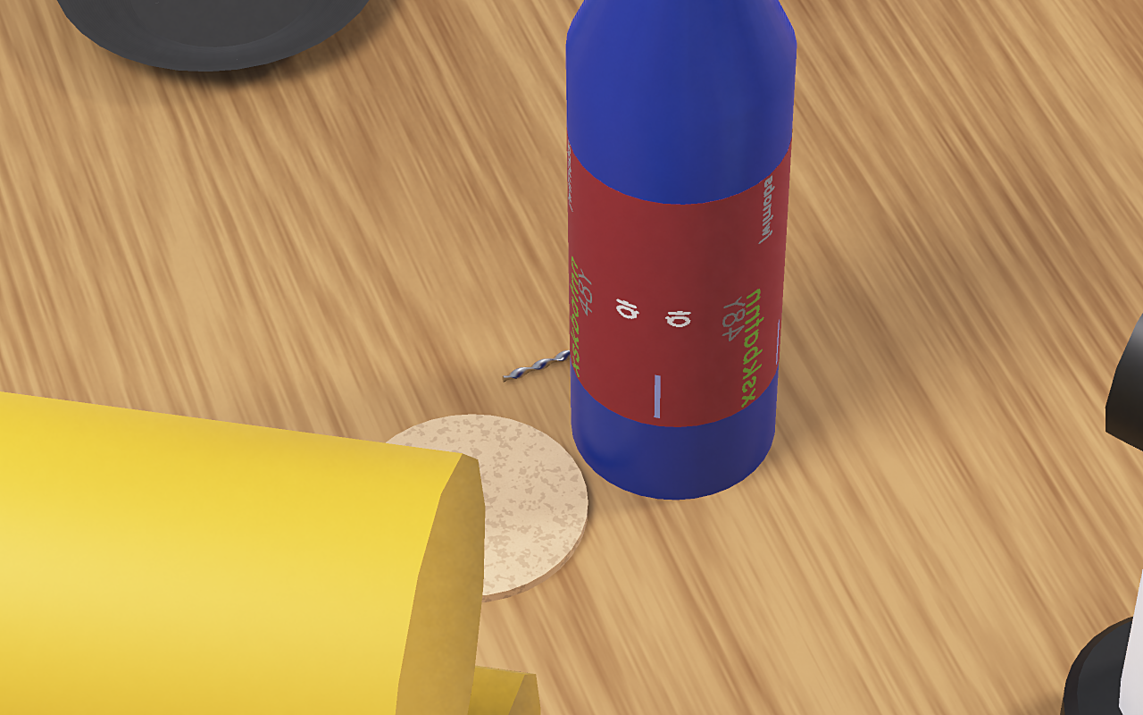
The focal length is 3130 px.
Prompt: What's the camera depth reading for pixel 572,461?
Response: 114.7 centimeters

Prompt: depth from camera for pixel 771,434
Response: 115.2 centimeters

Prompt: Please report the distance between the lens and pixel 737,222.
Response: 104.2 centimeters

Prompt: camera to pixel 834,392 distance pls
Response: 117.4 centimeters

Prompt: What's the length of the vector from pixel 108,43 to pixel 737,222?
Response: 35.5 centimeters

Prompt: what depth is pixel 444,165 at
Response: 126.0 centimeters

